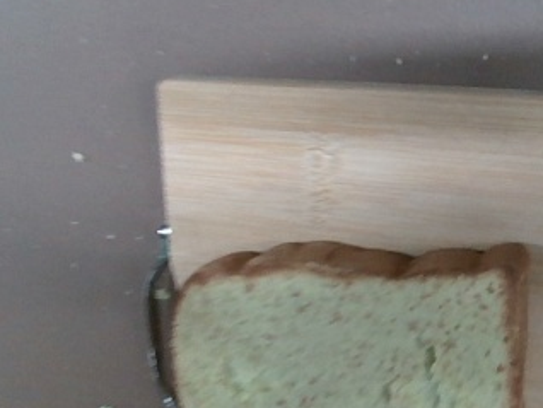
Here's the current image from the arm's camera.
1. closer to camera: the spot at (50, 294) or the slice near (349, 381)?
slice near (349, 381)
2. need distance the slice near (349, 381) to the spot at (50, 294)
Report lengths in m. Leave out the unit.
0.170
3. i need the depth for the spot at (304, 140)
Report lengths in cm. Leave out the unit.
24.8
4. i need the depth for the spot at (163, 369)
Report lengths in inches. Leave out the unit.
12.8
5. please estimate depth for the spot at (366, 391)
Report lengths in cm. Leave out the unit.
24.7
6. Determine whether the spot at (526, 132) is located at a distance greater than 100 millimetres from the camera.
Yes
